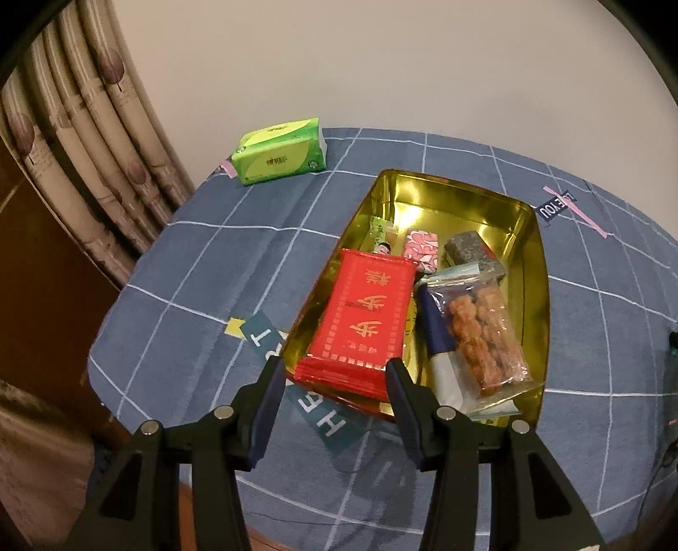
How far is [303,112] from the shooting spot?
1.456ft

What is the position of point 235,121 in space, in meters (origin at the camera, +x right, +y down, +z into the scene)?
(-0.239, -0.413, 0.496)

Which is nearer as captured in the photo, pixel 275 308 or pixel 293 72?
pixel 275 308

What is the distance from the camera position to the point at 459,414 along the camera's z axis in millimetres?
71

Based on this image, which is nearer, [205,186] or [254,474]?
[254,474]

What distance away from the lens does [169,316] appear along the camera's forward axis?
9.95 inches

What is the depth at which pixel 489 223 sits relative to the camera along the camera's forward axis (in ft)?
0.83

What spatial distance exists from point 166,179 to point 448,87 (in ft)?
2.60

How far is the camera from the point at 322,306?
0.19m

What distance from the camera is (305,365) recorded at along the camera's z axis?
0.483ft

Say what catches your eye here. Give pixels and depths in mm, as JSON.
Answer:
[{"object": "red snack packet", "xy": [363, 324], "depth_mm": 157}, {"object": "gold tin", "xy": [536, 258], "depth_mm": 187}]

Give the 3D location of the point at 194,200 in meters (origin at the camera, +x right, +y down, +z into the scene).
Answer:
(-0.241, -0.157, 0.382)

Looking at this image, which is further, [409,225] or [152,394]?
[409,225]

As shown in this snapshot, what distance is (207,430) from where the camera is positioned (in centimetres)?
6.4

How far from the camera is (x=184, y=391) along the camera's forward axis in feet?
0.66

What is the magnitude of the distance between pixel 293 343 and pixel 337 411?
2.56 inches

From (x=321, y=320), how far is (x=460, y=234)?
0.524 feet

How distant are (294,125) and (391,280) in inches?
12.44
